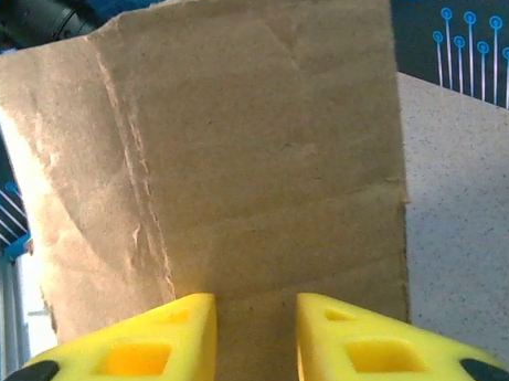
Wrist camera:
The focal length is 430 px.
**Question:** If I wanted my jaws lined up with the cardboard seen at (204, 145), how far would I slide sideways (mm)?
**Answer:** Left 11 mm.

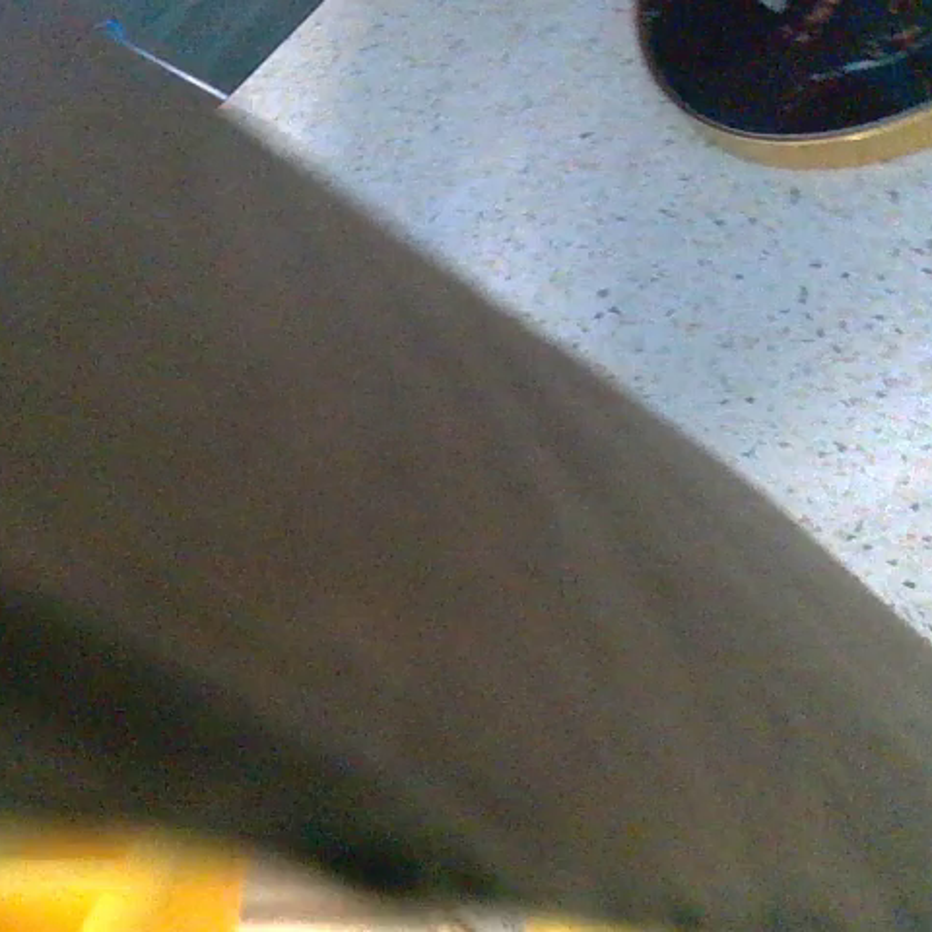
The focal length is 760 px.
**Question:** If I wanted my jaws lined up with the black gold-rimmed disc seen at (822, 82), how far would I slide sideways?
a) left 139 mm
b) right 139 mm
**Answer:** b

